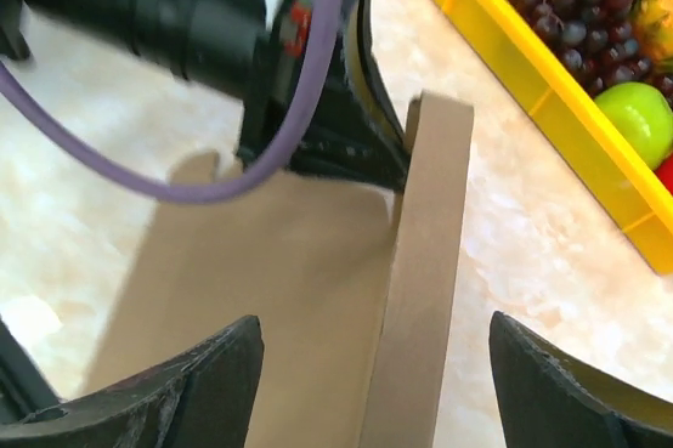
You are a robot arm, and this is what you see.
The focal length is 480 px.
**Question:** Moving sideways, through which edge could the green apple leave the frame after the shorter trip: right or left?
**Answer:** right

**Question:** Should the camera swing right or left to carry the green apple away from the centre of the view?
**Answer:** left

